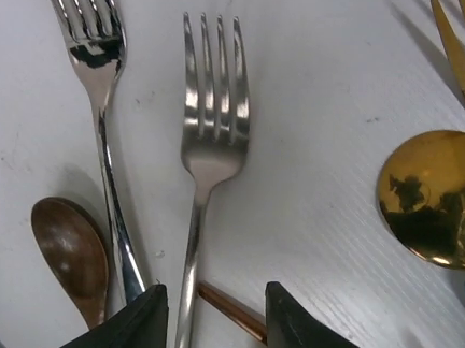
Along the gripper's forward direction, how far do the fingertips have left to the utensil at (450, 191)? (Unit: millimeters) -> Approx. 17 millimeters
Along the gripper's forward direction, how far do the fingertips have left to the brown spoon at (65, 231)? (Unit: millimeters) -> Approx. 35 millimeters
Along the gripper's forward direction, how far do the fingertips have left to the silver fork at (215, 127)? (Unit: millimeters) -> Approx. 51 millimeters
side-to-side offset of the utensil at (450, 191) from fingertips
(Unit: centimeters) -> Right by 8 centimeters
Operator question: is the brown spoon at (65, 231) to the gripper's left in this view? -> Yes
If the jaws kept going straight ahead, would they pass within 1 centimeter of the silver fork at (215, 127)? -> No
